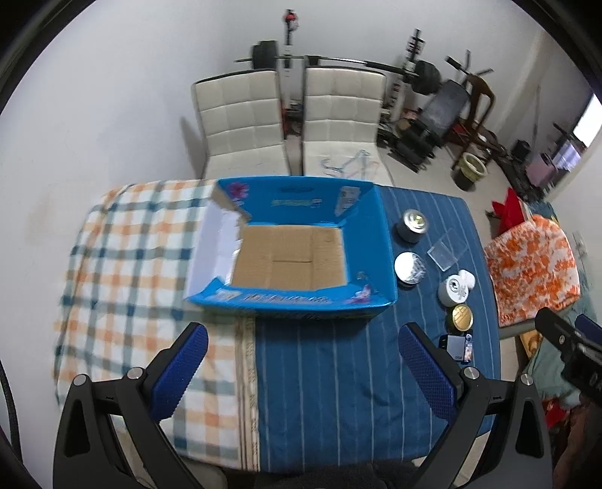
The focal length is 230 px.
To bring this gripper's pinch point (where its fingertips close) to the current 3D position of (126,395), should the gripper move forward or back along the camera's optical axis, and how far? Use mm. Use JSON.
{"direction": "back", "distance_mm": 78}

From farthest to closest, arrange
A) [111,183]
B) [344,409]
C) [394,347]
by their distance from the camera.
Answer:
[111,183] > [394,347] > [344,409]

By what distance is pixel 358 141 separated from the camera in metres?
1.105

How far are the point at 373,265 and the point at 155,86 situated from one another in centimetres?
107.7

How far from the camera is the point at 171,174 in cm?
96.2

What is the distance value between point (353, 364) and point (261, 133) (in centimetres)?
105.8

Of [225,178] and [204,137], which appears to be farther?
[204,137]

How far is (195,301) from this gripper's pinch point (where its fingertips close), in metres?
0.268

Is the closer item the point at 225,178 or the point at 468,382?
the point at 468,382

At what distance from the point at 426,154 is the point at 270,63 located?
4.426 feet

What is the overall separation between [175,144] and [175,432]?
3.872ft

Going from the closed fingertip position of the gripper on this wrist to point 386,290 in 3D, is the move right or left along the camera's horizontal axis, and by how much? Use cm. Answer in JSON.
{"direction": "right", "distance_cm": 13.8}

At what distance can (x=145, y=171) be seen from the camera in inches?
29.24

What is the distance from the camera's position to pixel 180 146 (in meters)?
0.991

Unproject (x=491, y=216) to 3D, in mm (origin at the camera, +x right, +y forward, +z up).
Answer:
(1632, 1493, 350)

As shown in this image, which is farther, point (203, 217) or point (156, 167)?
point (156, 167)

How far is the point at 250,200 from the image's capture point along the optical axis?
0.469 m

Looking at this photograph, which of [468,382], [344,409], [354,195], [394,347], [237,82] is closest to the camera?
[468,382]

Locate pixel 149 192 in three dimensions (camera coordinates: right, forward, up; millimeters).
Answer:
(-441, 544, 185)

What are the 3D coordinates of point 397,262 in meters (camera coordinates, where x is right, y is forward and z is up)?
(0.205, 0.473, -0.013)

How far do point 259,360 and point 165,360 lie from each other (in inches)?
13.78

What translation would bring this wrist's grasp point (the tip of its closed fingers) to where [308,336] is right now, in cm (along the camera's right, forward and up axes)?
(1.1, 28.6, -11.5)

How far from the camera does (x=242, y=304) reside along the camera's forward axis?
336 millimetres

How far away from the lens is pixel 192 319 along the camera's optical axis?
0.418m

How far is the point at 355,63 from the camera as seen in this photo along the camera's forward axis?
131.6cm

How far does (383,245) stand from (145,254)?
537mm

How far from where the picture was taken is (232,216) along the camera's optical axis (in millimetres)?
482
